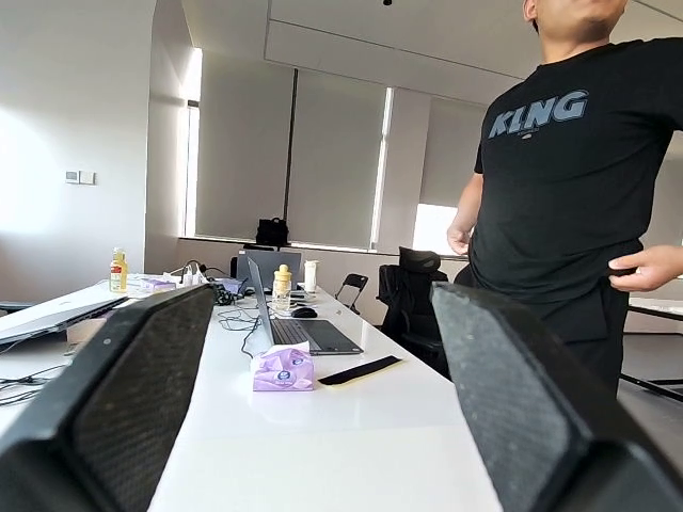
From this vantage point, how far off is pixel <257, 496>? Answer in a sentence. Pixel <257, 496> sits 37.4cm from the camera.
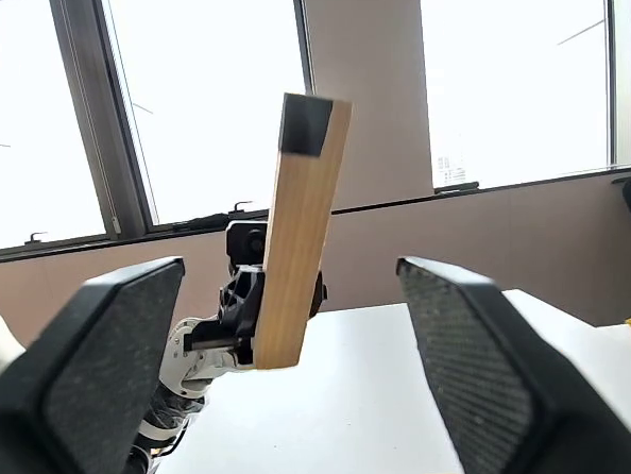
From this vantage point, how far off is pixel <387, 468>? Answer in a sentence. Pixel <387, 468> sits 39.7cm from the camera.
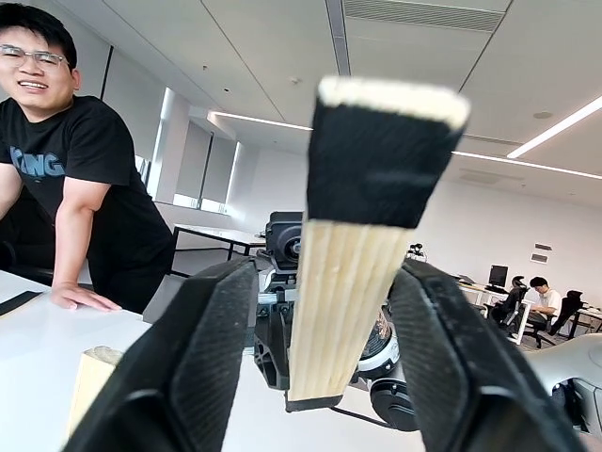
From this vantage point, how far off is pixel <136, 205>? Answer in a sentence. Pixel <136, 205> sits 100.0cm from the camera.
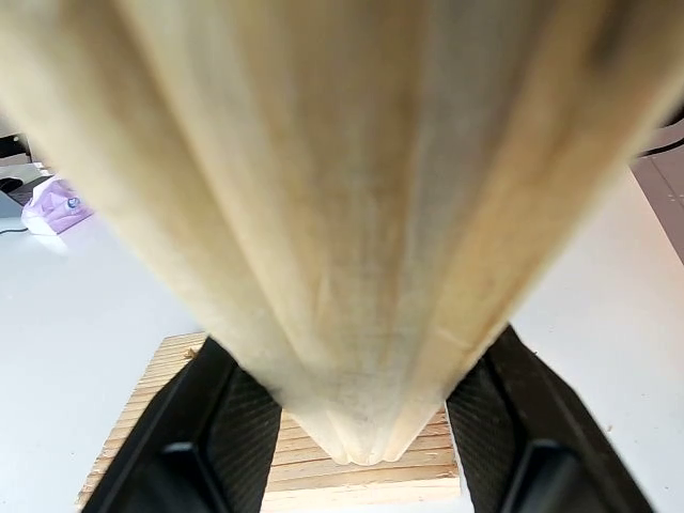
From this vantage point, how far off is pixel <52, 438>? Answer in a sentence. Pixel <52, 438> sits 24.5cm from the camera.
